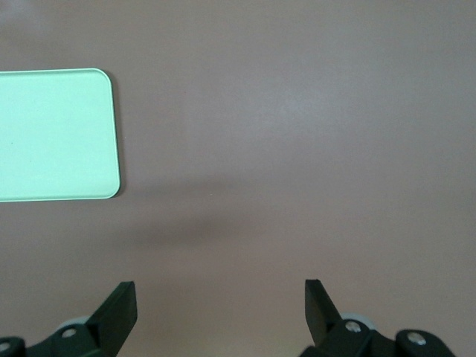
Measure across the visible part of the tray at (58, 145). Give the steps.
Physical size ≈ 26.7 cm
Edge pixels: (56, 70), (60, 199)
Size in pixels = √((60 − 56)² + (199 − 70)²) = 129 px
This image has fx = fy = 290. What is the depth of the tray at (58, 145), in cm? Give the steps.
Depth = focal length × physical size / size in pixels = 290 × 26.7 / 129 = 60.0 cm
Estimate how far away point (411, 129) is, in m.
0.582
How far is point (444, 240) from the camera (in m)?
0.612
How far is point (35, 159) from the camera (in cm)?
60.0
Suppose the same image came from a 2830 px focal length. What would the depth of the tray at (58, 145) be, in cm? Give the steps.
Depth = focal length × physical size / size in pixels = 2830 × 26.7 / 129 = 585.7 cm
